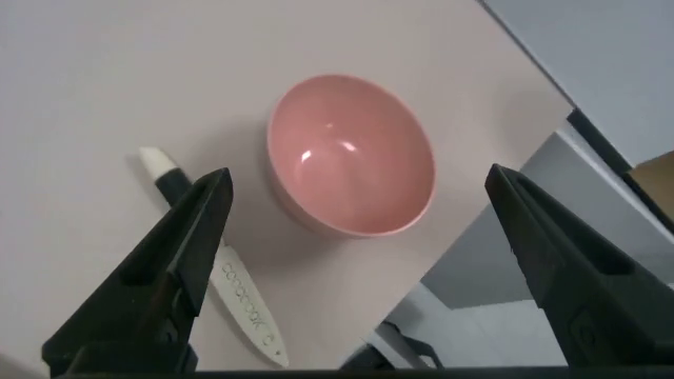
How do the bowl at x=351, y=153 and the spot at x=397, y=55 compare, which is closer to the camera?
The nearer one is the bowl at x=351, y=153.
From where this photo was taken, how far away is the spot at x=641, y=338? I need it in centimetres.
Its depth is about 6.3 centimetres.
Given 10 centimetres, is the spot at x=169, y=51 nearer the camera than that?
No.
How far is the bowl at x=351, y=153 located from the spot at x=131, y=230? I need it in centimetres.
About 19.9 centimetres.
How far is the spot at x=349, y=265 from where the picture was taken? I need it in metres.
I'd estimate 0.310 metres.
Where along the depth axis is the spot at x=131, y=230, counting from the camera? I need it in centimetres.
The depth is 25.5 centimetres.
